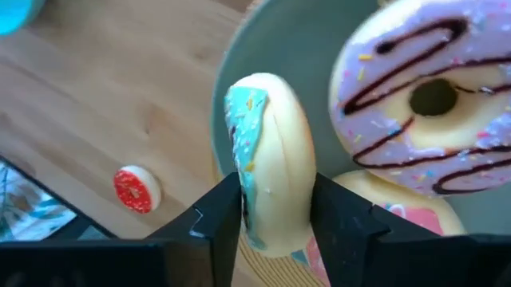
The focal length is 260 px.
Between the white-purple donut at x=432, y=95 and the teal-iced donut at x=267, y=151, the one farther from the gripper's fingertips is the white-purple donut.
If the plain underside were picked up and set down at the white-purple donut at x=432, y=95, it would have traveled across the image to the right.
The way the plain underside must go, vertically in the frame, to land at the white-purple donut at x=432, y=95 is up.
